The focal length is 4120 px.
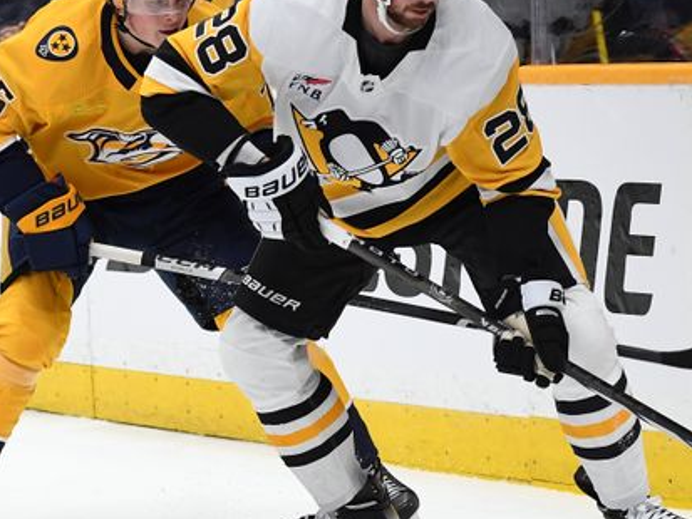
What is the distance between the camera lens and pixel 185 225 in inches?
316

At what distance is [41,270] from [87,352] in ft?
10.6

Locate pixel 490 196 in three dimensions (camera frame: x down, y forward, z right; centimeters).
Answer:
(-10, 679, 24)

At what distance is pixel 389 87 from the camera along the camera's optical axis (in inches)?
260

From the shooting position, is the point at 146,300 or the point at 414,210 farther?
the point at 146,300

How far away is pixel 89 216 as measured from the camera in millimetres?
8011

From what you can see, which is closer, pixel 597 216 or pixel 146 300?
pixel 597 216

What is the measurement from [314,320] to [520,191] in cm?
52

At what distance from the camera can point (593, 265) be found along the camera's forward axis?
27.2 feet

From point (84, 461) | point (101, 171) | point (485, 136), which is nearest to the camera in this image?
point (485, 136)

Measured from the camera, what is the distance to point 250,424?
389 inches

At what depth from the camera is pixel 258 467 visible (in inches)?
366

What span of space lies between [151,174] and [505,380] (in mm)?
1094

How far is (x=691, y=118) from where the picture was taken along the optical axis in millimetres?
7936

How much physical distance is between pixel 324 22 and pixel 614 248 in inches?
67.5

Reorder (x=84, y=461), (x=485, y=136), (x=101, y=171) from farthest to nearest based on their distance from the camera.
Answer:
(x=84, y=461) → (x=101, y=171) → (x=485, y=136)

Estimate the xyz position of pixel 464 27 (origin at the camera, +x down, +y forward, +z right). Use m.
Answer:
(-0.37, 6.60, 0.19)

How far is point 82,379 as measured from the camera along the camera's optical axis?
35.2 ft

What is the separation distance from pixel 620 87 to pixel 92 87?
121 cm

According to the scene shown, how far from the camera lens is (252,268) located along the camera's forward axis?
7110 mm

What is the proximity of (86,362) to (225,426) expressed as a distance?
0.80 m

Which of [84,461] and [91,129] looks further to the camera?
[84,461]

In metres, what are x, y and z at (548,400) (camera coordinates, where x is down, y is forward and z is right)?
(0.29, 8.52, 0.42)
